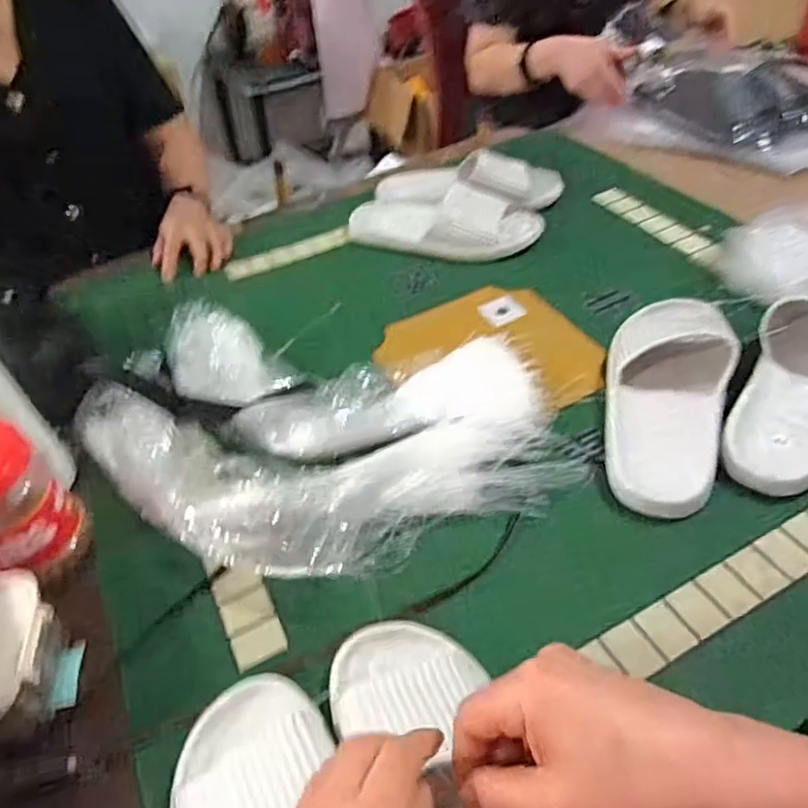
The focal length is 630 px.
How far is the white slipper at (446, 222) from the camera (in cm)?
86.1
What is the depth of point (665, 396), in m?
0.562
